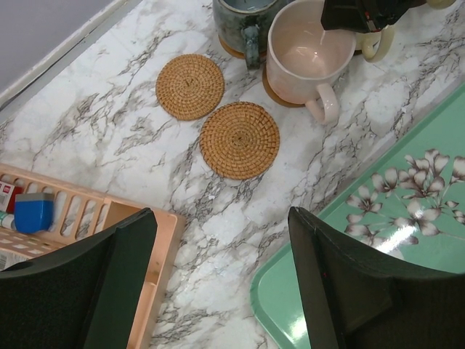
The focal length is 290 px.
Prompt: Can you estimate how wide the woven coaster at [240, 136] actually is (cm)? Roughly is fine. Just the number.
Response: 11

Prompt: Let me know the depth of the woven coaster at [240, 136]. Measure in cm. Roughly is fine. Just the number.
Response: 38

